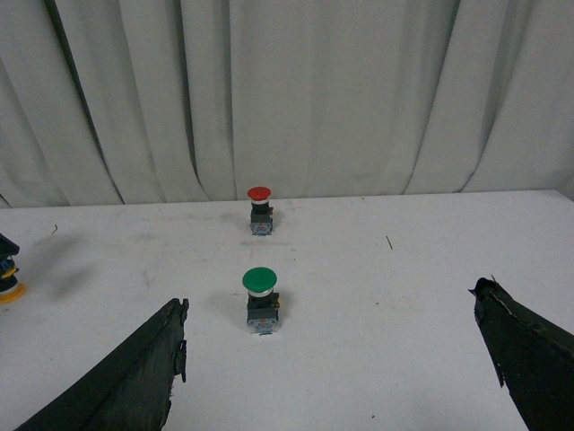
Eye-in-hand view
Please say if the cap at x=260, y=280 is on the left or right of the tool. Left.
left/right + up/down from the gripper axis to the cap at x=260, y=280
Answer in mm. 39 millimetres left and 191 millimetres down.
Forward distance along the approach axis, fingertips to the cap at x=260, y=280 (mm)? 238 millimetres.
